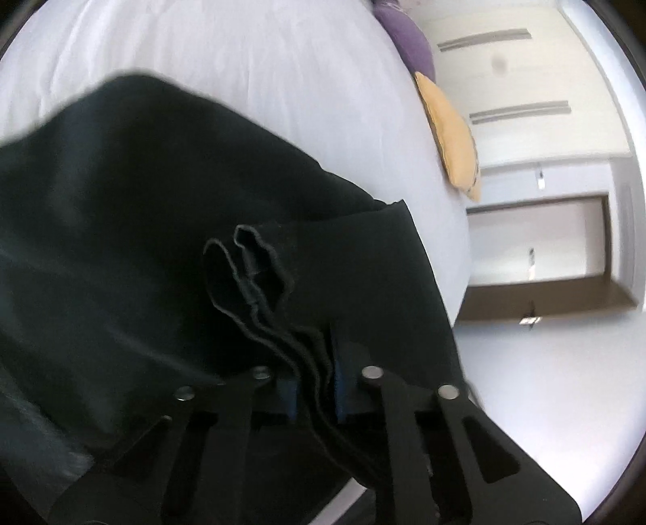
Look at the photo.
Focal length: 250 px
Operator: Say the depth of pixel (415, 170). I need it in centimeters. A rough figure will do. Say it as you would aloud.
Robot: forty-six centimetres
Operator: Which is at less depth: pixel (479, 132) or pixel (263, 373)?
Robot: pixel (263, 373)
Operator: What is the distance between the camera and pixel (145, 240), in centimeters? A rough figure will do. Say it as you would aloud.
Robot: ten centimetres
Operator: How far away from the viewer does pixel (147, 375) sit, in centimeters? A rough figure will do. Say it as you would aloud.
Robot: nine centimetres
